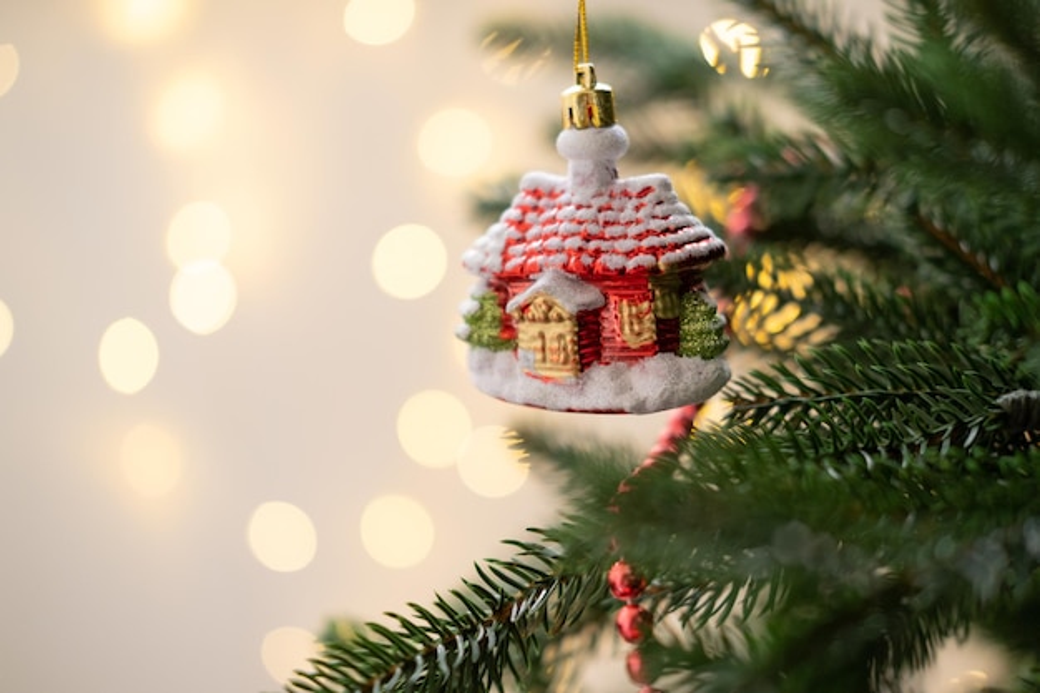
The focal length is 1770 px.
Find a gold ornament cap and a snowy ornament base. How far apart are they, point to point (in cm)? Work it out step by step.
Gold ornament cap: pixel (587, 102), depth ≈ 41.7 cm
Snowy ornament base: pixel (602, 383), depth ≈ 41.0 cm
Gap in the image plane ≈ 6.6 cm
Depth gap = 41.7 - 41.0 = 0.7 cm
Total distance = √(gap in the image plane² + depth gap²) = √(6.6² + 0.7²) = 6.6 cm
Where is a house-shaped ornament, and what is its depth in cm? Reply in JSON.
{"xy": [595, 283], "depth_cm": 41.3}
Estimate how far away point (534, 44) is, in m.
0.461
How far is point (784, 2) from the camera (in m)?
0.375
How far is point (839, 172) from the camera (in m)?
0.372
